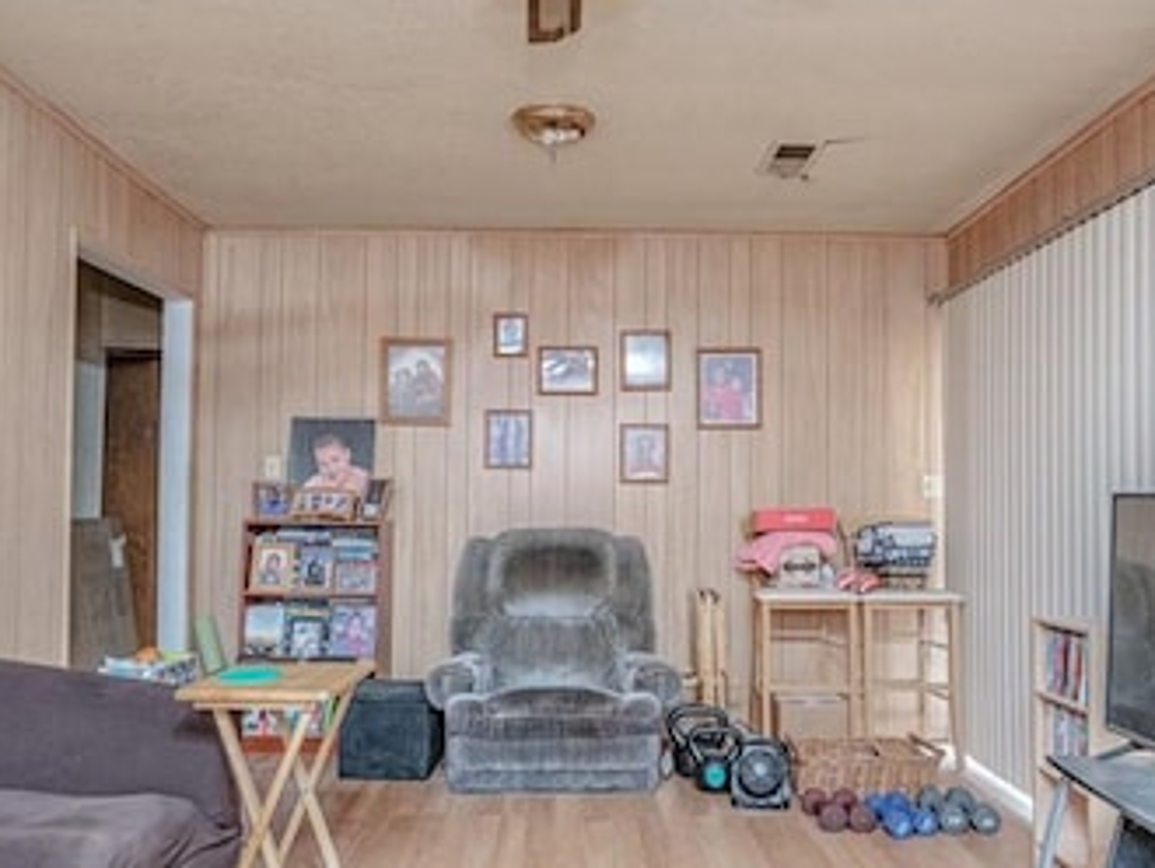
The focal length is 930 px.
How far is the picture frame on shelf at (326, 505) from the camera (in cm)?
453.1
